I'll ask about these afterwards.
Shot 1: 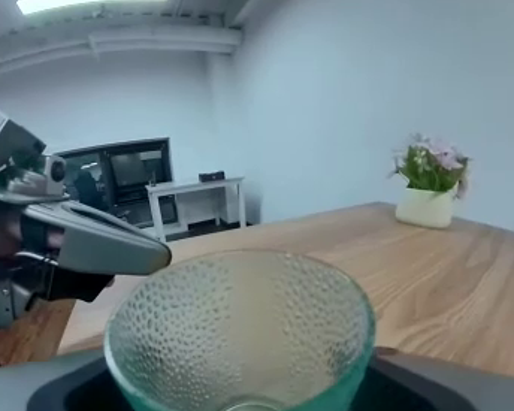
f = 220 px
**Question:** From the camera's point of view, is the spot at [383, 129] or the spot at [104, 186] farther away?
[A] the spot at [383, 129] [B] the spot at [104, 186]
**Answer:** B

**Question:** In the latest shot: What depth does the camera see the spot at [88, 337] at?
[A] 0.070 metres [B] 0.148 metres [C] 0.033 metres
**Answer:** B

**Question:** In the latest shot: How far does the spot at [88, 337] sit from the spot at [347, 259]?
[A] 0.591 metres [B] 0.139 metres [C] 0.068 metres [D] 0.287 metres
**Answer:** D

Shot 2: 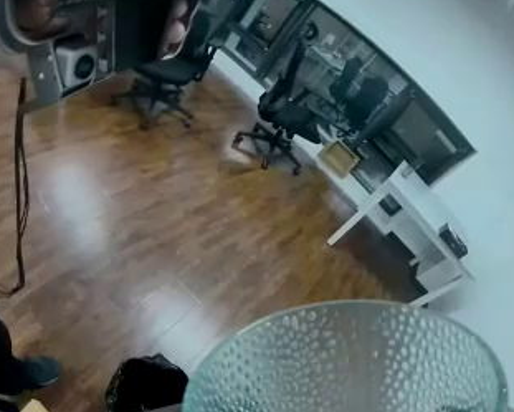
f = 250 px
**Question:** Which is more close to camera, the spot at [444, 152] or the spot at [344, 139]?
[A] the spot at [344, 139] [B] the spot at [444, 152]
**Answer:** B

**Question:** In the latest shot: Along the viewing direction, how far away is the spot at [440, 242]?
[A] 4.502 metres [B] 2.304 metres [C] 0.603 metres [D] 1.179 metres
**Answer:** D

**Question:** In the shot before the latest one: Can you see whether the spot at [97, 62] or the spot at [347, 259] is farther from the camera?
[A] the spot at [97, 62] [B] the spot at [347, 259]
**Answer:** A

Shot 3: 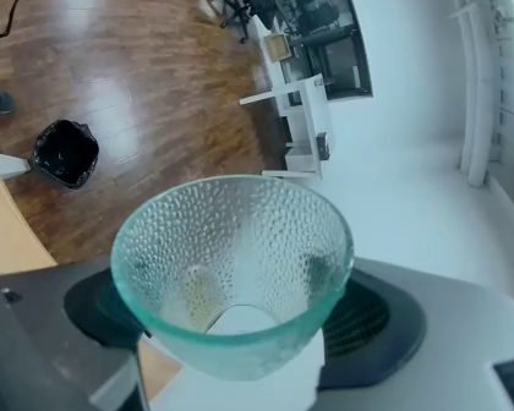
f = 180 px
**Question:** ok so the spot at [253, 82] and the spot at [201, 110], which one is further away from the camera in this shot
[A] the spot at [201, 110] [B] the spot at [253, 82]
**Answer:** B

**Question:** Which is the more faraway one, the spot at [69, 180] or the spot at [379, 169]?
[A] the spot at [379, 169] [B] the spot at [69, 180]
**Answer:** A

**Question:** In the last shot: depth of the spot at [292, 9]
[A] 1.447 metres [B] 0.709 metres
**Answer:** A

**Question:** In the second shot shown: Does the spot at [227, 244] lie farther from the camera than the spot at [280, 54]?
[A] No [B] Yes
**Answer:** A

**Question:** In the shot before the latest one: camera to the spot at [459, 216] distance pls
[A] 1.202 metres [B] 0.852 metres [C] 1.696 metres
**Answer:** C

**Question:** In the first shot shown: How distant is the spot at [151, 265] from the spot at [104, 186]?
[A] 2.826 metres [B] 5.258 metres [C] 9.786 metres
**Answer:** A

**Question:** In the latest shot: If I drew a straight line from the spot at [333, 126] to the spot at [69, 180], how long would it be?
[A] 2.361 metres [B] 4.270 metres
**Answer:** A

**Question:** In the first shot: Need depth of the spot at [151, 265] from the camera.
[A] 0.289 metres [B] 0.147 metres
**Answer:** B

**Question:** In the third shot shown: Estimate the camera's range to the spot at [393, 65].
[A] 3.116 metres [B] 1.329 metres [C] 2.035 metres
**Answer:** B

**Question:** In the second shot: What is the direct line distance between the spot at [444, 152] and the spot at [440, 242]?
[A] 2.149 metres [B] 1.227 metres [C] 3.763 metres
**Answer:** B

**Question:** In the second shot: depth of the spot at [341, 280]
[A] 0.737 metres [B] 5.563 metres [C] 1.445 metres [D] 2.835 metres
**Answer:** C

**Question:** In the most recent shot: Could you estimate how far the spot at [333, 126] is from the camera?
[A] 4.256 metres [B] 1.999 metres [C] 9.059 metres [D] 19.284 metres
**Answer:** B

